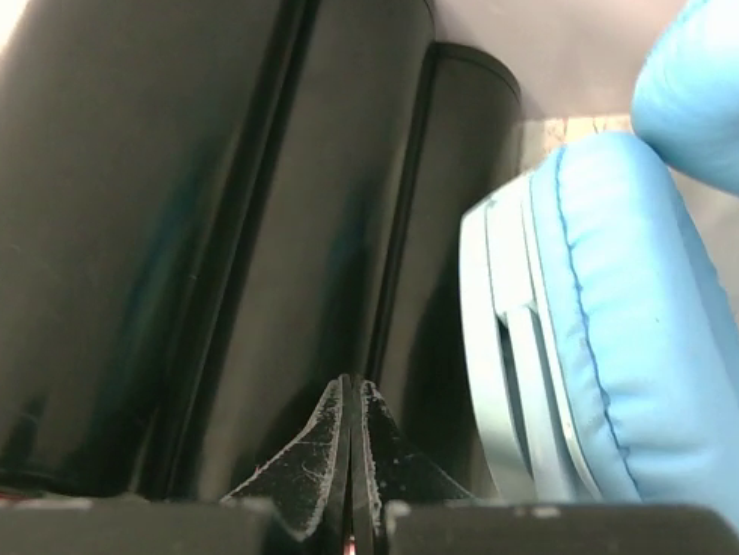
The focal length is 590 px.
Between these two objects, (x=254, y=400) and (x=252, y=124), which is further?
(x=252, y=124)

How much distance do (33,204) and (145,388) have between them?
1.77 inches

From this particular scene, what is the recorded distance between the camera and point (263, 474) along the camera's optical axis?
0.088 metres

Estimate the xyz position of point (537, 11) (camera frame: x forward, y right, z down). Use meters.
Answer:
(0.206, 0.057, -0.091)

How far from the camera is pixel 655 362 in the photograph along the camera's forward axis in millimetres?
98

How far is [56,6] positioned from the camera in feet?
0.475

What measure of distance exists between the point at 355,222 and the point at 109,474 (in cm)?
9.1

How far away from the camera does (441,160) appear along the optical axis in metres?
0.211

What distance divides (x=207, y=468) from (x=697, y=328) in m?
0.103

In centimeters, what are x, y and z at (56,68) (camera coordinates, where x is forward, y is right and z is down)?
(13.7, -7.2, -4.8)

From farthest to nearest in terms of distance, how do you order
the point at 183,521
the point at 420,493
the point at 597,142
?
the point at 597,142
the point at 420,493
the point at 183,521

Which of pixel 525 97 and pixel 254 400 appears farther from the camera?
pixel 525 97

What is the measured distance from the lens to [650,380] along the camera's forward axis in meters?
0.098

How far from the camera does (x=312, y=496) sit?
7.8 cm

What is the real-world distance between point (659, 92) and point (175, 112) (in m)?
0.112

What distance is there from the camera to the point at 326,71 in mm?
182

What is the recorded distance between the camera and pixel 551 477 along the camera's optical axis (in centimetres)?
10.4

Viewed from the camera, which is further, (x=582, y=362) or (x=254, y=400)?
(x=254, y=400)

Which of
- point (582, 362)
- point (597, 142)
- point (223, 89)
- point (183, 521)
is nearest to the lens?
point (183, 521)

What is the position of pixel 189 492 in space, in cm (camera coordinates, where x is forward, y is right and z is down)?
(12.5, -3.9, 4.7)

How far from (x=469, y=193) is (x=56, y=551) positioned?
194 mm

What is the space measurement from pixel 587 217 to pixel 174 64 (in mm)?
105

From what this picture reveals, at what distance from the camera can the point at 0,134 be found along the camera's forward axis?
0.418 feet
